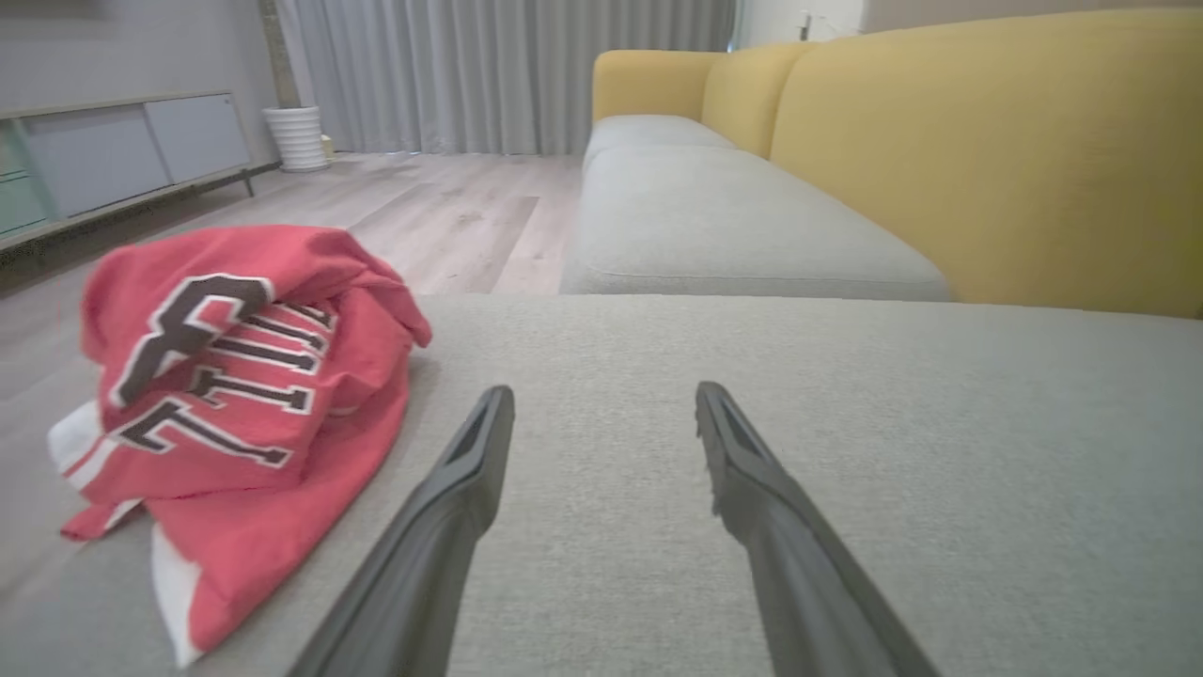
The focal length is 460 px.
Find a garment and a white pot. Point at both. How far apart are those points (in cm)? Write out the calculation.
Garment: pixel (257, 325), depth ≈ 22.6 cm
White pot: pixel (294, 123), depth ≈ 277.1 cm
Difference across the image ≈ 225.6 cm
Depth difference = 277.1 - 22.6 = 254.5 cm
Total distance = √(difference across the image² + depth difference²) = √(225.6² + 254.5²) = 340.1 cm
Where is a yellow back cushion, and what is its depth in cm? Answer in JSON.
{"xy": [1000, 133], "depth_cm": 61.5}
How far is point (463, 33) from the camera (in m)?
3.173
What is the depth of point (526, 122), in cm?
347.1
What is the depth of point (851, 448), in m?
0.266
